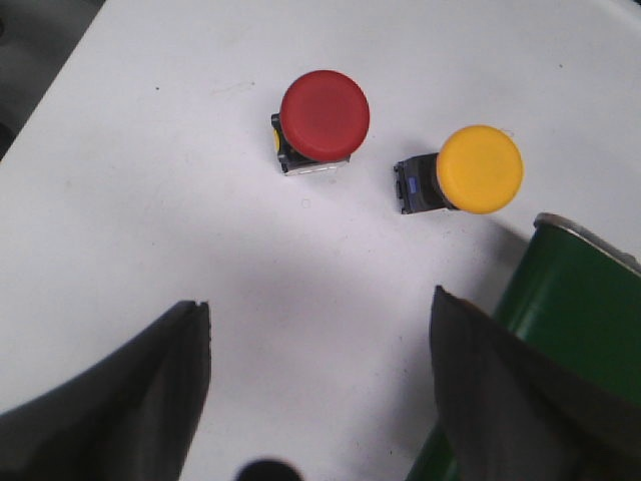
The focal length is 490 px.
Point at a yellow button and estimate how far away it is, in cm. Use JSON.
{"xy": [479, 164], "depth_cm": 21.5}
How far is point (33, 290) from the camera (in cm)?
25.9
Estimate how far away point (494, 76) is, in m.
0.296
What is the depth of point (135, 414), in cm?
7.7
